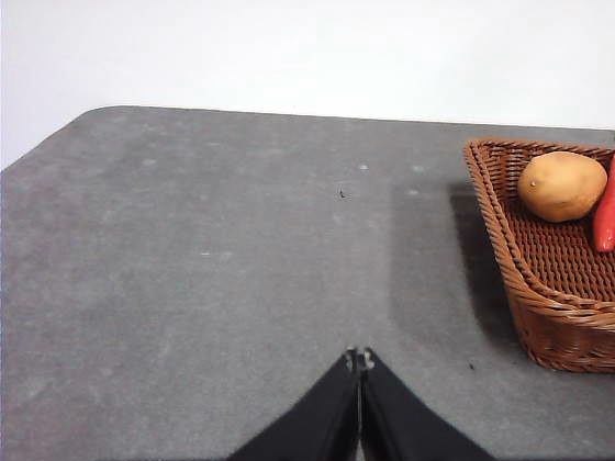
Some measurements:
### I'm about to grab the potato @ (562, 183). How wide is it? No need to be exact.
Just about 7 centimetres.

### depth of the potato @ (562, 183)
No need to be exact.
The camera is 43 centimetres from the potato @ (562, 183).

